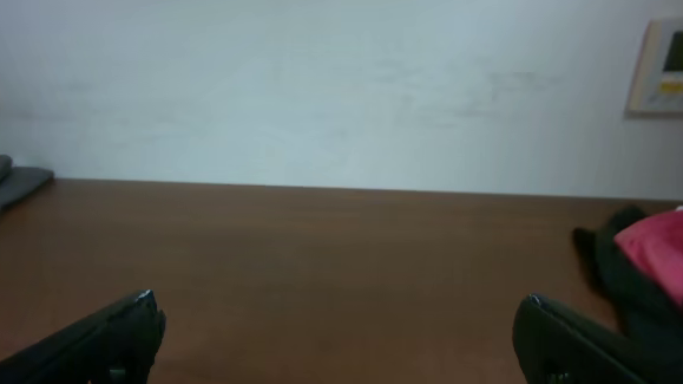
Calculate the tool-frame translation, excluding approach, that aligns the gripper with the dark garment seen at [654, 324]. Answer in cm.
It's 28 centimetres right and 19 centimetres down.
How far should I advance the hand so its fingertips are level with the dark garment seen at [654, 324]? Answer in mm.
180 millimetres in the pointing direction.
